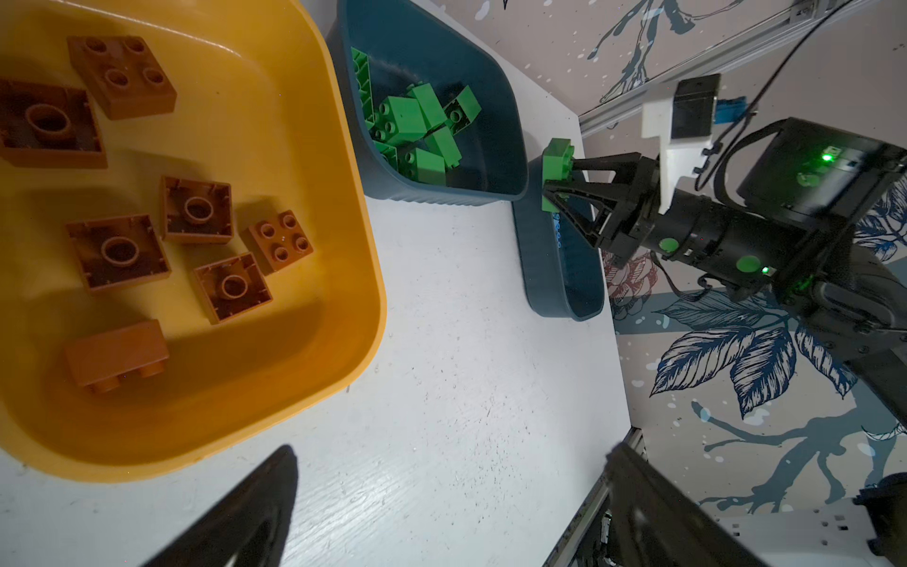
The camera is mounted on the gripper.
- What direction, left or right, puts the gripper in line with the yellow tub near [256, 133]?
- Left for the yellow tub near [256, 133].
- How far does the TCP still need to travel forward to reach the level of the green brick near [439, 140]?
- 32.2 cm along the approach axis.
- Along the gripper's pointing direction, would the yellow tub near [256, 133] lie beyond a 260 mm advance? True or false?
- False.
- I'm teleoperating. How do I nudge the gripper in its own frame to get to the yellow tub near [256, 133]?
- Shift 13.9 cm to the left, 7.1 cm up and 19.3 cm forward.
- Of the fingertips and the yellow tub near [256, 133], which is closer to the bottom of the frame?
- The fingertips are closer to the bottom edge than the yellow tub near [256, 133].
